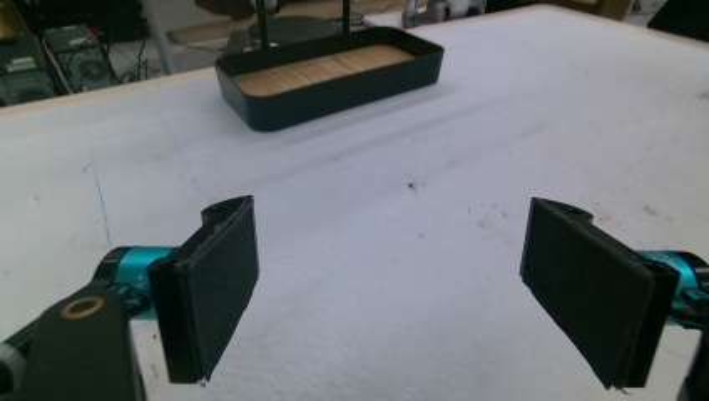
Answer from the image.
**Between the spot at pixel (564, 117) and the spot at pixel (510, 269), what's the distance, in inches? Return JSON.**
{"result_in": 7.5}

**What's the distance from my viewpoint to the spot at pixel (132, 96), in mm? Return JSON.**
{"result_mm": 326}

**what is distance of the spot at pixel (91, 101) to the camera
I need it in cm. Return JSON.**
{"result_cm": 32.0}

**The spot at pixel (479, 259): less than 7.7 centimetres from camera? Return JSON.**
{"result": false}

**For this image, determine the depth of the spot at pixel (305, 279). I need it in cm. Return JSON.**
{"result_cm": 18.0}

